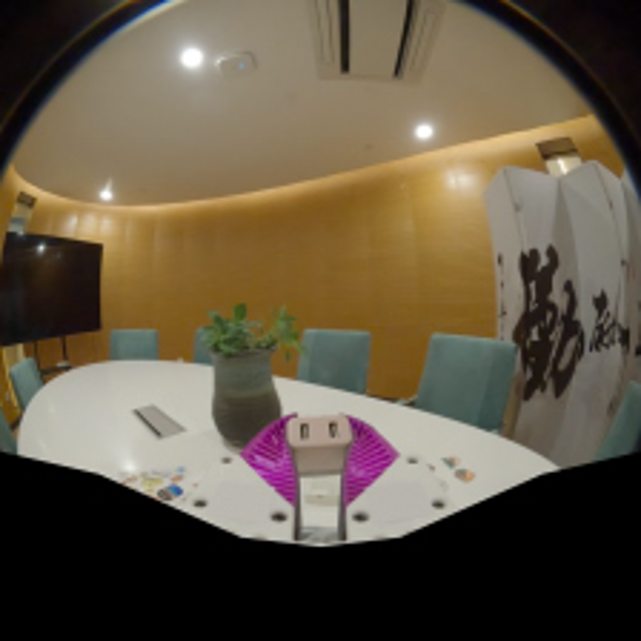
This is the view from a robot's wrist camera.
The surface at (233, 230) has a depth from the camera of 3.08 meters.
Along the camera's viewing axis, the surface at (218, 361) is 0.58 meters out.
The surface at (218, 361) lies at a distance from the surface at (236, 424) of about 0.17 meters.
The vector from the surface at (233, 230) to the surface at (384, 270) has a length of 2.05 meters.
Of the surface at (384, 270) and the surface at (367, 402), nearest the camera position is the surface at (367, 402).
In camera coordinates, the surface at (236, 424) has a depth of 0.57 meters.
